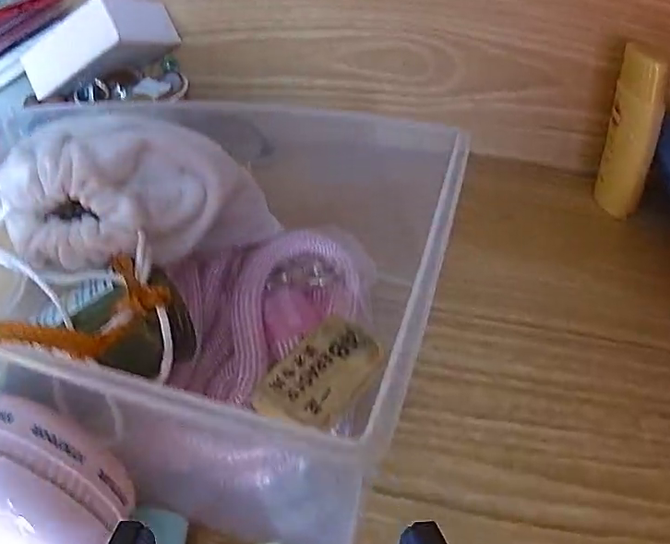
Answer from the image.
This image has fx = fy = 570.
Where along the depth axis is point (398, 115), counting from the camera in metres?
0.364

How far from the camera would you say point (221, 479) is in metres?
0.134

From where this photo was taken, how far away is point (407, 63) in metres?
0.341

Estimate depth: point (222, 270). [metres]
0.224

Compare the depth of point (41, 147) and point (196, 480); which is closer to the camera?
point (196, 480)

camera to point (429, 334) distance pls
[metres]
0.236

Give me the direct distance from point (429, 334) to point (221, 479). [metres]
0.125

